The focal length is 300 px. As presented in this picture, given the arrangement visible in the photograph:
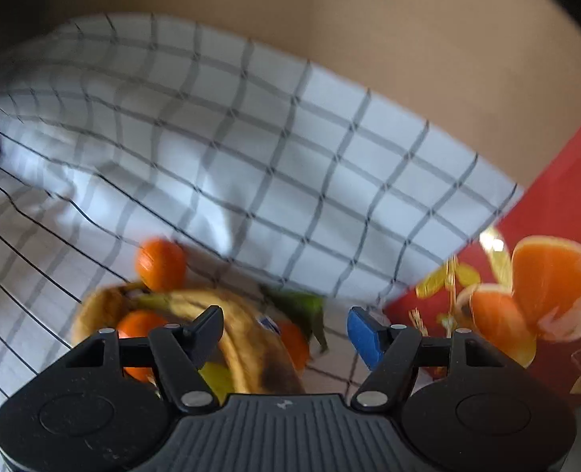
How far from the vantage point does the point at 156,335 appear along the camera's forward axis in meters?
0.082

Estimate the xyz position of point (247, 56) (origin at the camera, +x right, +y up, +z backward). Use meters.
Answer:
(-0.032, 0.136, -0.193)

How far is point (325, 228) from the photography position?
0.809 feet

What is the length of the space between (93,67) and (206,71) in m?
0.130

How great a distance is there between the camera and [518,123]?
6.07 inches

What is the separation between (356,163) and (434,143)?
6.5 cm

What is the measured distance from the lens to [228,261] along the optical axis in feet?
0.772

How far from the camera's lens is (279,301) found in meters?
0.249

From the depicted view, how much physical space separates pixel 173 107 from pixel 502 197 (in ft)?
0.937

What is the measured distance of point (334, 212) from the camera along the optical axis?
25.4cm

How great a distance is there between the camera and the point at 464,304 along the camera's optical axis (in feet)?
0.615

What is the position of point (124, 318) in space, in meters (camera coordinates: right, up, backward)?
(-0.129, -0.064, -0.199)

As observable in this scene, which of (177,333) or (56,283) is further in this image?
(56,283)

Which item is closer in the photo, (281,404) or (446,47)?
(281,404)

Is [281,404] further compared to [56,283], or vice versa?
[56,283]

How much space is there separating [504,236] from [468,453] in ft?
0.533

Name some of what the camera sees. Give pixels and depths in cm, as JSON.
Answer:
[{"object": "red printed box", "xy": [521, 292], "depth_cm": 14.7}, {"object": "banana", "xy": [250, 343], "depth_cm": 17.4}]

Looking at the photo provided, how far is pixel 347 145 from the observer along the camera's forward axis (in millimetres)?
219
